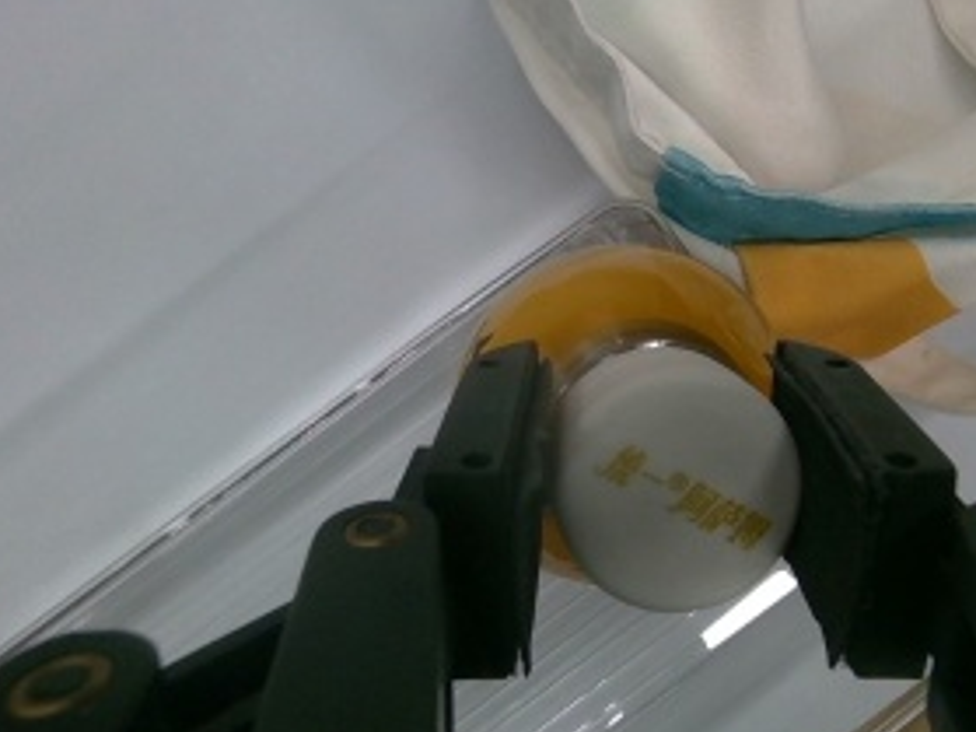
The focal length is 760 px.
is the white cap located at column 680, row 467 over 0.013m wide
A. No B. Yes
B. Yes
